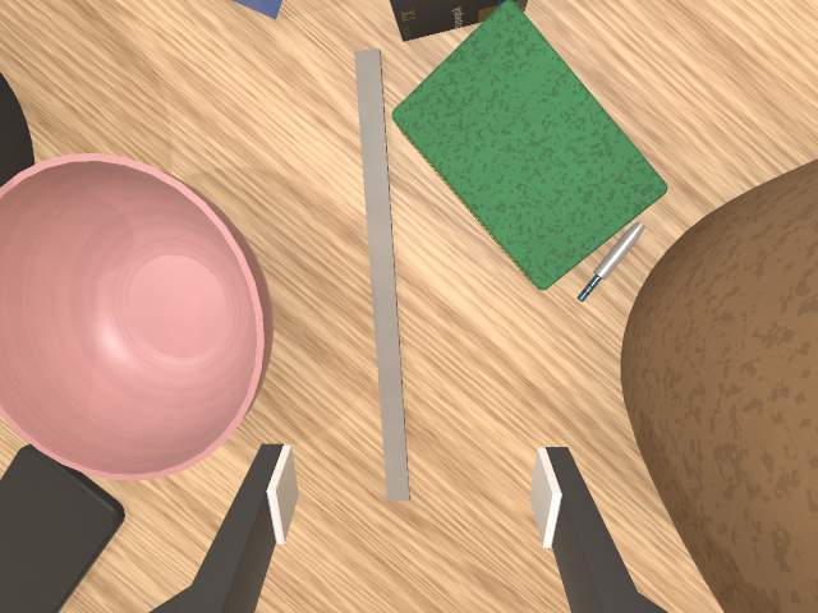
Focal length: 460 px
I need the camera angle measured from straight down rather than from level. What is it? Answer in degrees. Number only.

11

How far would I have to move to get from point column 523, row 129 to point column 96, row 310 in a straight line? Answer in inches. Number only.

9.0

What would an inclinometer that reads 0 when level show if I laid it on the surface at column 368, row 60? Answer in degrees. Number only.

0

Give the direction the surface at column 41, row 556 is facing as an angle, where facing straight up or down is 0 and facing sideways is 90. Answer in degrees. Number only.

0

